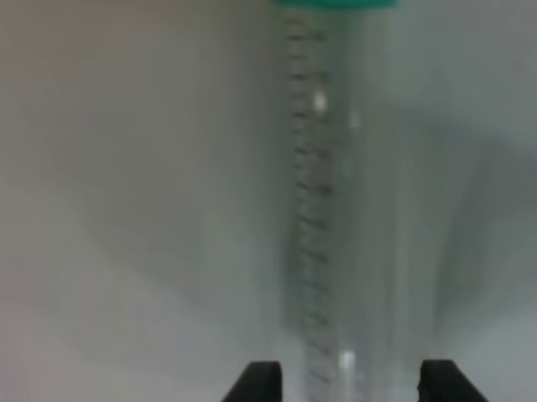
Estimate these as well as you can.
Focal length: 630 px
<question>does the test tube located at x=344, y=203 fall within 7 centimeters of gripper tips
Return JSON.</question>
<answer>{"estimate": true}</answer>
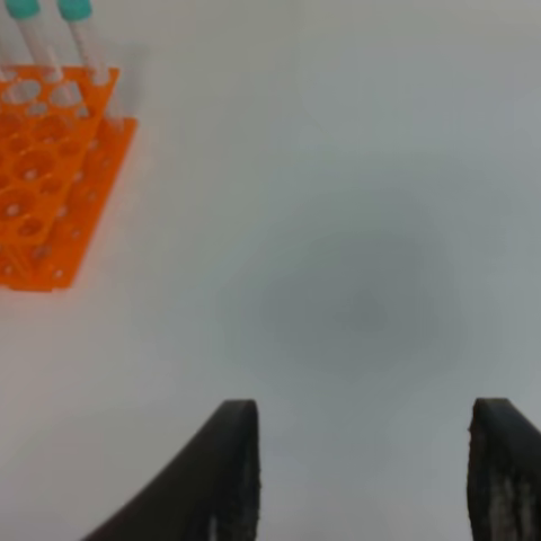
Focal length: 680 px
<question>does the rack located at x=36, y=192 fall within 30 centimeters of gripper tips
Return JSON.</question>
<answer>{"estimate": false}</answer>
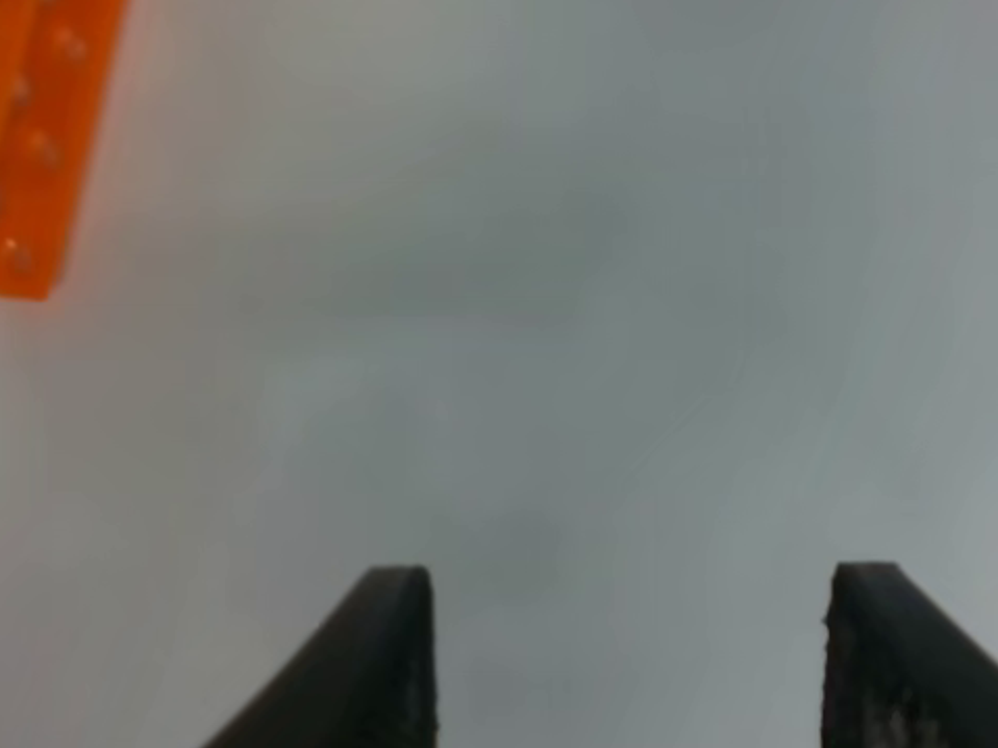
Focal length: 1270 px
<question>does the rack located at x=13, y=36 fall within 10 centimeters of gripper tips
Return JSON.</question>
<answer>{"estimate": false}</answer>
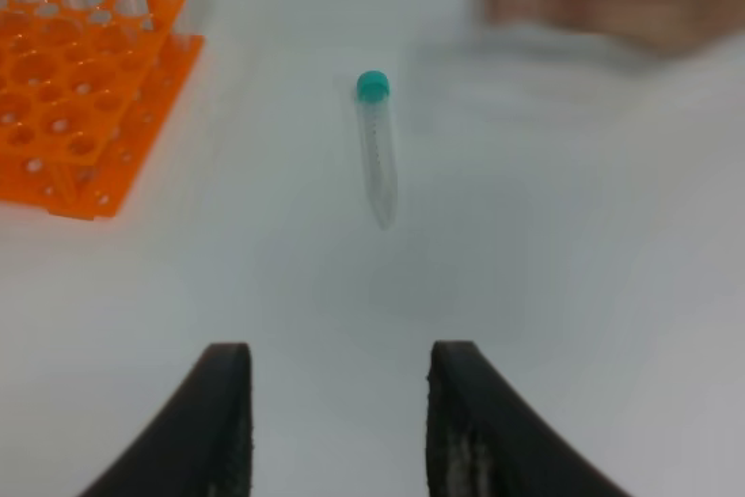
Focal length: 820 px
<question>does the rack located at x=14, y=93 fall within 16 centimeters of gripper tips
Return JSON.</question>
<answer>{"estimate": false}</answer>
